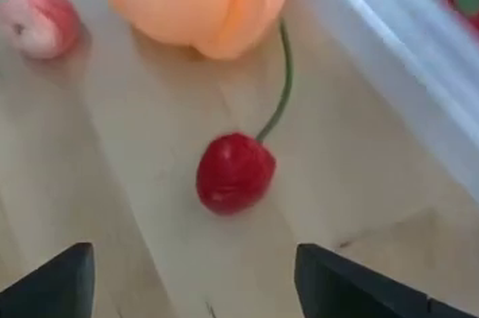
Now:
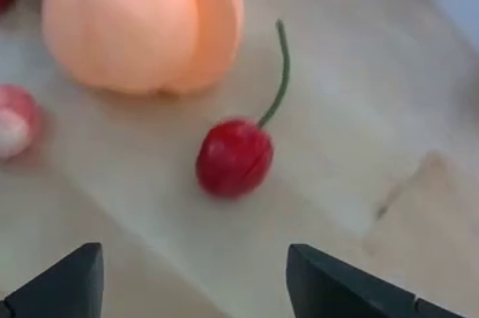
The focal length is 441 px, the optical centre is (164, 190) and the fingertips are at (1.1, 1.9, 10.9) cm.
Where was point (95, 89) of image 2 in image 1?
[129, 23]
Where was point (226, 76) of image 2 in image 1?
[249, 54]
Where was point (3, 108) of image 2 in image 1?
[40, 12]
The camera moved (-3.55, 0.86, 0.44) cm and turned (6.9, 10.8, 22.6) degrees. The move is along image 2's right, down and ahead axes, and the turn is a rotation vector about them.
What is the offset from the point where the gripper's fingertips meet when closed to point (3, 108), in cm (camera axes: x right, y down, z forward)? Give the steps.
Match in image 1: (40, 12)
Lens distortion: small
Without the rotation = (40, 12) rotated by (-6.9, -10.8, -22.6) degrees = (-101, 138)
Parallax in x = -101 - 3 = -104 px
Pixels from centre = -101 - 164 = -265 px
Depth = (focal length * move right - pixels from centre * move ahead) / parallax = (441 * (-3.55) - (-265) * 0.44) / (-104) = (-1565.55 - (-116.6)) / (-104) = -1448.95 / (-104) = 13.9 cm
Right of the camera = (x - centre x) * depth / focal length = (3 - 164) * 13.9 / 441 = -5.1 cm
Down from the camera = (y - centre y) * depth / focal length = (108 - 190) * 13.9 / 441 = -2.6 cm
Offset = (right, down, depth) - fingertips = (-5.1, -2.6, 13.9) - (1.1, 1.9, 10.9) = (-6.2, -4.5, 3.0) cm
Would the fingertips close on that exact spot? no
